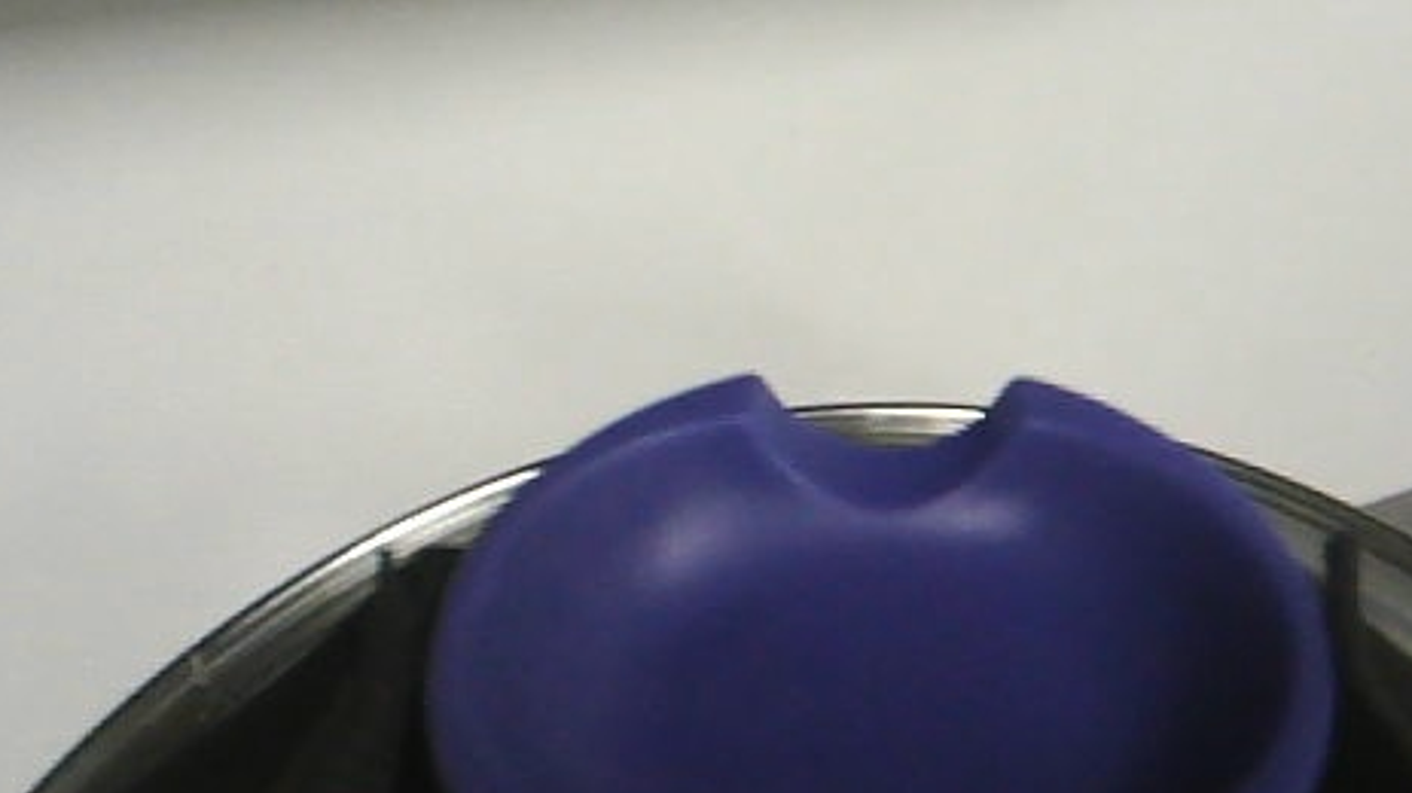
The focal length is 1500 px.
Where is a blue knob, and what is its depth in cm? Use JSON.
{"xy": [858, 733], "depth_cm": 9.8}
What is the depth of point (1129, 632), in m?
0.102
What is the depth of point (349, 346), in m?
0.406
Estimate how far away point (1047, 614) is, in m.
0.104
